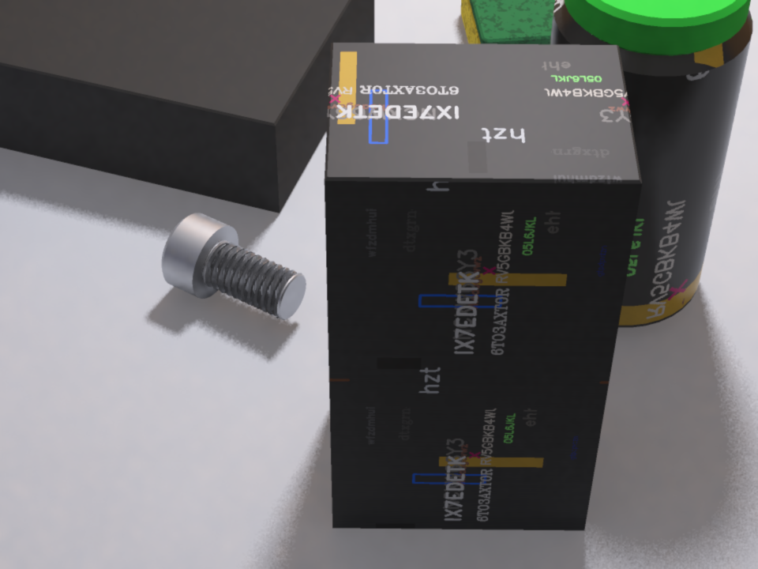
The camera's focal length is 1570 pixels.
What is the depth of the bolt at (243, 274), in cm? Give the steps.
True size ≈ 5.7 cm
Endpoints: (166, 240), (301, 300)
Size in pixels = √((301 − 166)² + (300 − 240)²) = 148 px
Distance = focal length × true size ÷ size in pixels = 1570 × 5.7 ÷ 148 = 60.5 cm
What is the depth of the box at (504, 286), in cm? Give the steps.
True size ≈ 8.8 cm
Endpoints: (326, 285), (623, 288)
Size in pixels = √((623 − 326)² + (288 − 285)²) = 297 px
Distance = focal length × true size ÷ size in pixels = 1570 × 8.8 ÷ 297 = 46.5 cm
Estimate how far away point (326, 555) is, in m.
0.541
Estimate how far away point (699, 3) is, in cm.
51.9
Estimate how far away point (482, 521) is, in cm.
54.4
